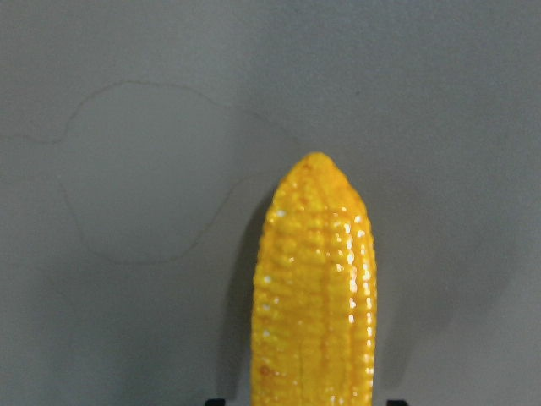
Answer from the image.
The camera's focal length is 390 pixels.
Can you tell how far point (525, 135) is from the camera? 0.145 m
Need the farther of point (448, 211) and point (305, 278) from the camera. point (448, 211)
What's the camera's distance to point (413, 337)? 0.159 m
Give the depth of point (177, 137) relative to the camera. 0.139 m
Compute the depth of point (409, 100) in camera coordinates. 0.140 m
Compute the depth of point (112, 251) in camera coordinates. 0.146 m
Please estimate how far point (413, 337) lies from point (409, 100). 0.093 m
